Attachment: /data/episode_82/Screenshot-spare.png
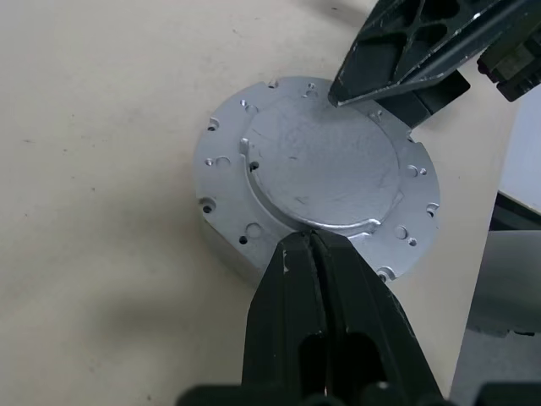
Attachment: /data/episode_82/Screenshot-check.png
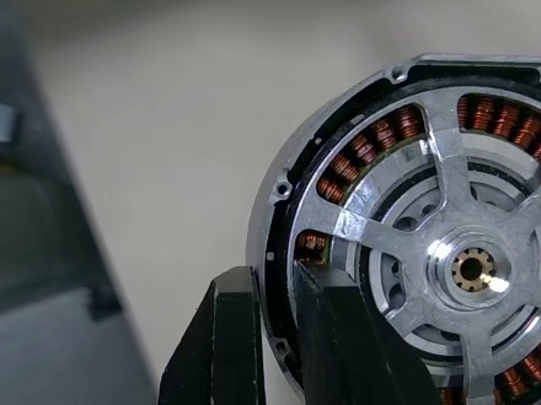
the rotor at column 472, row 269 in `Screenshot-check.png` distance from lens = 4.0in
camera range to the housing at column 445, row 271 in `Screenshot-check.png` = 3.9in
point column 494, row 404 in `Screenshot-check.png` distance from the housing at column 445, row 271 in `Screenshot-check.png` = 1.1in
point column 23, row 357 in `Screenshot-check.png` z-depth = 30.1in
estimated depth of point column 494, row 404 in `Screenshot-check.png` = 3.9in
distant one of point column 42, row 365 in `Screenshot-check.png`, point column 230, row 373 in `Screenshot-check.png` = point column 42, row 365 in `Screenshot-check.png`
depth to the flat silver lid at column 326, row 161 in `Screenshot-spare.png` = 4.6in
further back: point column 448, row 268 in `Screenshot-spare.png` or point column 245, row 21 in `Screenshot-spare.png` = point column 245, row 21 in `Screenshot-spare.png`
